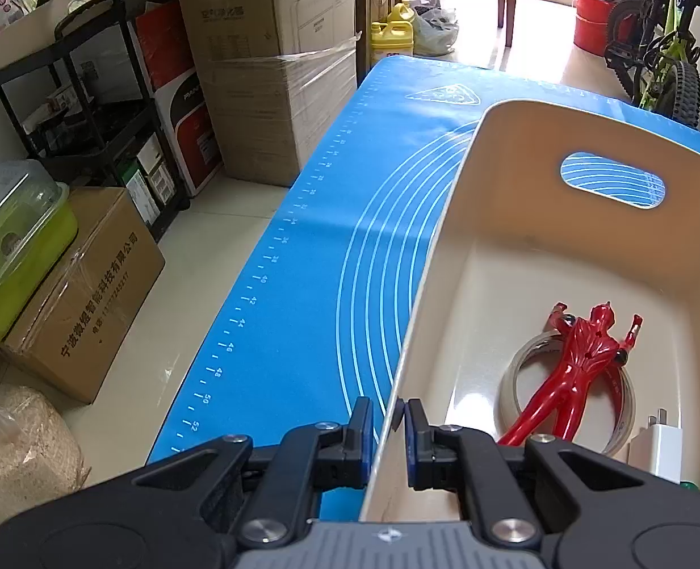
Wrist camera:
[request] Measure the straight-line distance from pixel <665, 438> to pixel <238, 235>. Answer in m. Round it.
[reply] 0.91 meters
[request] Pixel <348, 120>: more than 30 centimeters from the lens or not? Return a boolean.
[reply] true
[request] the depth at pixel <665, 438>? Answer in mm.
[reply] 163 millimeters
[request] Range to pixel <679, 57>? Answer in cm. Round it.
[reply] 63 centimeters
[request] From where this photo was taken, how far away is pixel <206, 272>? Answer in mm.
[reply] 893 millimeters
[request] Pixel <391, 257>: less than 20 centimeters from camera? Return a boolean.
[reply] false
